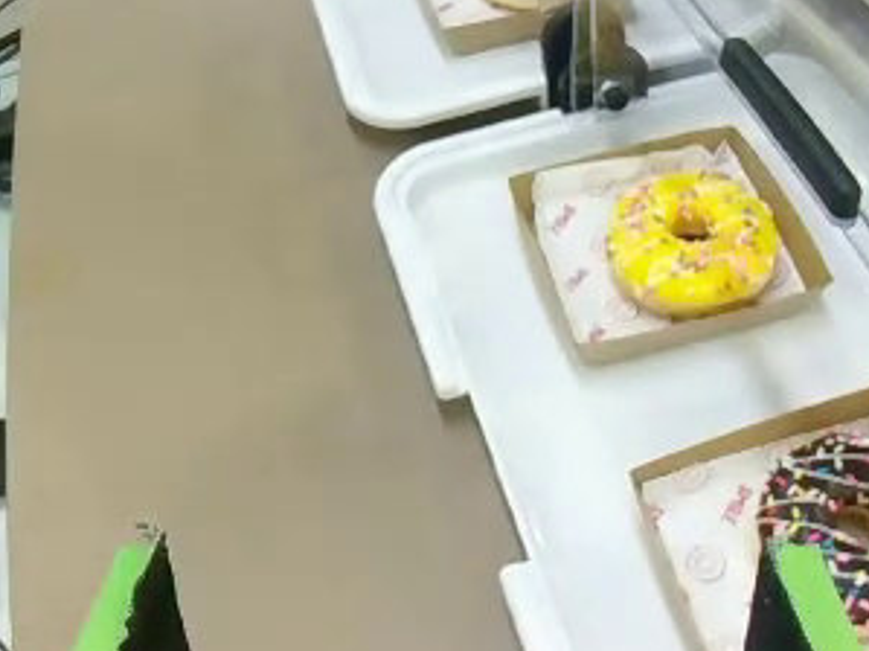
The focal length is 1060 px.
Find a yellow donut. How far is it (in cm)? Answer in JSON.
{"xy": [690, 236], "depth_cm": 57.8}
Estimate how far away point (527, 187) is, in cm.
59.7
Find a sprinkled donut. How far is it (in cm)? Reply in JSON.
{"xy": [858, 498], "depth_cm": 43.2}
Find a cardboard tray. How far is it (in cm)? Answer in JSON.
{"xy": [794, 233], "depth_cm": 54.9}
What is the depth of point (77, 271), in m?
0.644
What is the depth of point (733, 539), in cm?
46.3
